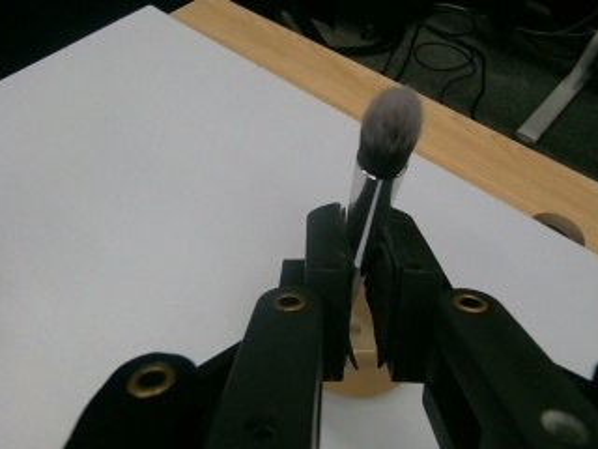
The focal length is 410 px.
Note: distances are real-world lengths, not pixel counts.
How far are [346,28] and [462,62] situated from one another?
493mm

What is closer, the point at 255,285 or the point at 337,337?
the point at 337,337

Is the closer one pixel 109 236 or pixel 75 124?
pixel 109 236

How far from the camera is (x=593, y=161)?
1.27 m

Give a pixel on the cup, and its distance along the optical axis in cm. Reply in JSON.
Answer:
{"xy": [359, 380], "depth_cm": 23.3}

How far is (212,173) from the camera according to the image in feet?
1.23

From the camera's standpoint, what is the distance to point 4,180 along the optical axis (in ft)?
1.25

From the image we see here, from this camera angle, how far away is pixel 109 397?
0.187 ft

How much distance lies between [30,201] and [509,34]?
179.6 centimetres

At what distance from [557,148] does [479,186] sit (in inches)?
46.31

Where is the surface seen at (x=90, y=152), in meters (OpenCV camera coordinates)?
(-0.197, -0.068, 0.395)

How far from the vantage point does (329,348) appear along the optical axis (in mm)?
81

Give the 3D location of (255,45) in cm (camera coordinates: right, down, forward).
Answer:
(-5.4, -22.4, 51.2)

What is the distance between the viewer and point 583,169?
125.1 centimetres

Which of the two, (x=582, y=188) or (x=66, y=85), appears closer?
(x=582, y=188)

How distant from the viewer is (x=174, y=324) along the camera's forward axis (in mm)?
296

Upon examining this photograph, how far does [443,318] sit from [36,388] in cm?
30.3

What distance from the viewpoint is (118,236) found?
0.34m
